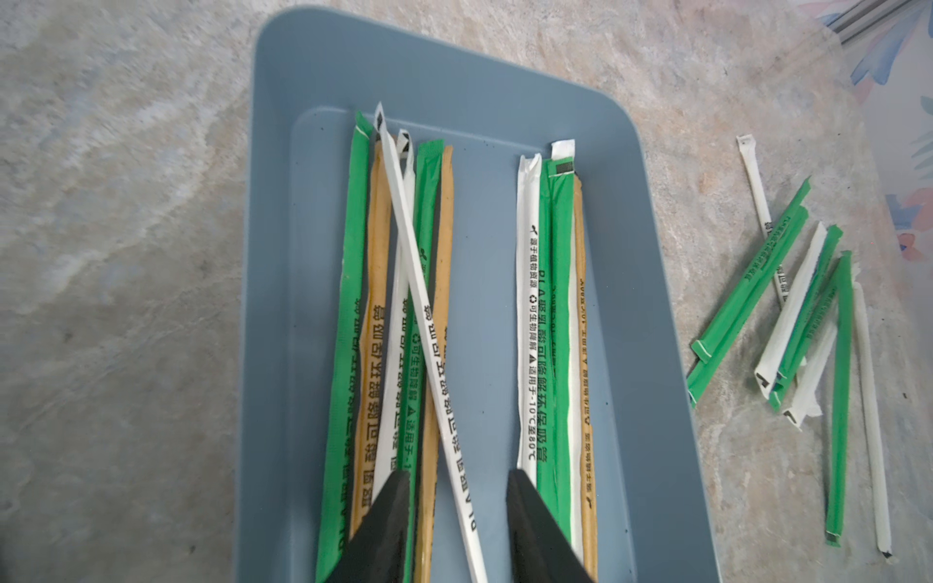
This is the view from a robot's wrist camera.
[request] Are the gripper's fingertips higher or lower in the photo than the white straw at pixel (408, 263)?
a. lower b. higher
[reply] a
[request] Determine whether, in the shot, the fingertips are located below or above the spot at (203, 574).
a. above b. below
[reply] a
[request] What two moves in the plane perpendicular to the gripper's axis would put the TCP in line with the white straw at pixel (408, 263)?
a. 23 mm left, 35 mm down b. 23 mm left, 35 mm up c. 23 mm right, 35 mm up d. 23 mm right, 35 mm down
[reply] b
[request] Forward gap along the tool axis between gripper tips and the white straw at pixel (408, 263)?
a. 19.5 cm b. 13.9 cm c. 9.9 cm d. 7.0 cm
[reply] d
